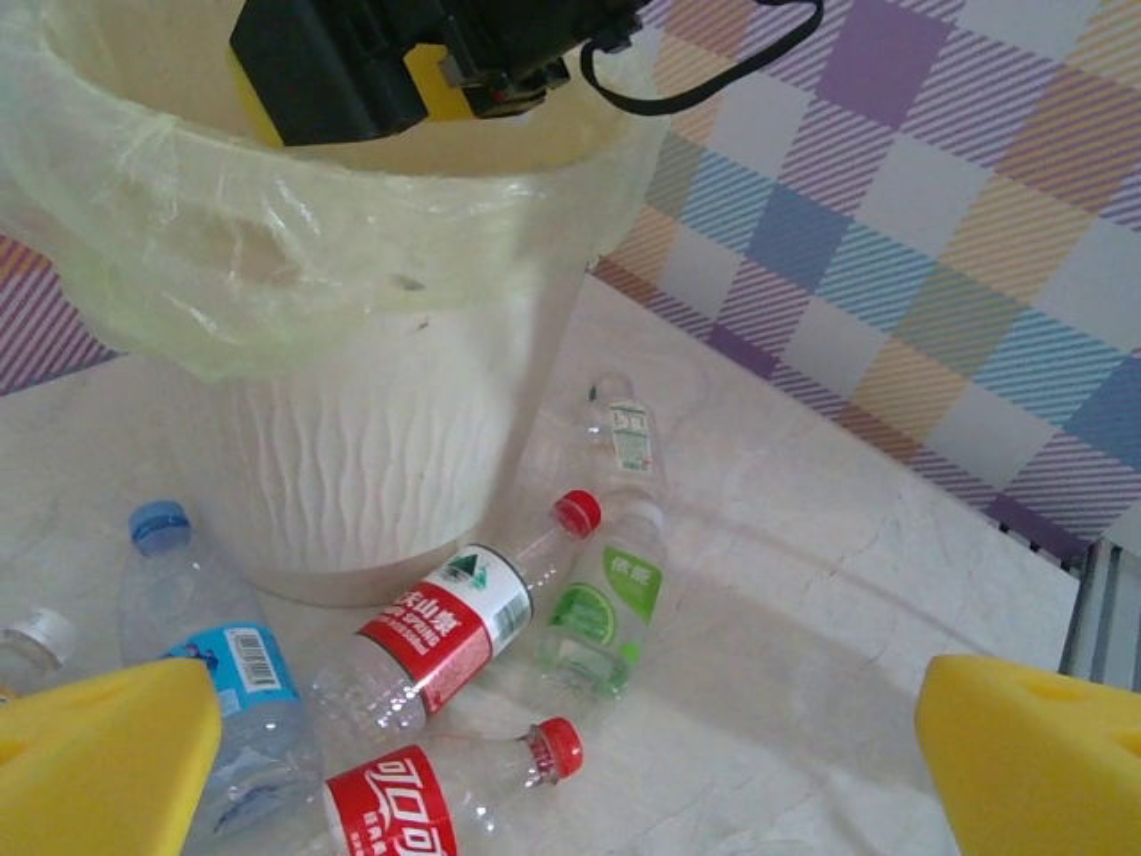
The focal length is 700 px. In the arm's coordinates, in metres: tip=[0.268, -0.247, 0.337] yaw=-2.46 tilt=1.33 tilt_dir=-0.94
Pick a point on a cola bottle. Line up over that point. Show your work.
Cola bottle: at (430, 785)
Going straight down, the gripper lands: below the picture
Gap right in the picture: about -0.007 m
Gap up in the picture: about 0.092 m
Picture right, in the arm's axes = (cos(yaw), sin(yaw)) = (cos(-2.46), sin(-2.46)) = (-0.777, -0.630)
Picture up, in the arm's axes = (-sin(yaw), cos(yaw)) = (0.630, -0.777)
Move = gap right * picture right + gap up * picture up = -0.007 * (-0.777, -0.630) + 0.092 * (0.630, -0.777) = (0.063, -0.067) m
Goal = tip + move = (0.268, -0.247) + (0.063, -0.067) = (0.331, -0.314) m
Distance to move = sqrt(0.063^2 + (-0.067)^2) = 0.092 m
Lined up before the move (within 0.02 m)? 0.092 >= 0.02, so no
